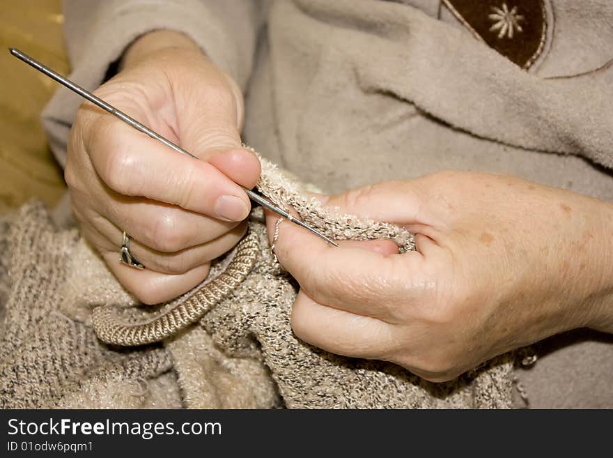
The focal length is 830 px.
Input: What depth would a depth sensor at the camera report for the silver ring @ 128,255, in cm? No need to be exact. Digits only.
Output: 32
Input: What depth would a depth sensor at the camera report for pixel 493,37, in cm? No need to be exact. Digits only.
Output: 33
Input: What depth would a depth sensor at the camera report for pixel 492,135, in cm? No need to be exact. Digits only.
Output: 34
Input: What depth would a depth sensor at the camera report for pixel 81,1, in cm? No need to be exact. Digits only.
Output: 40
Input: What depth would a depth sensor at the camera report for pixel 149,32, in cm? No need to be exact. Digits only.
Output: 37
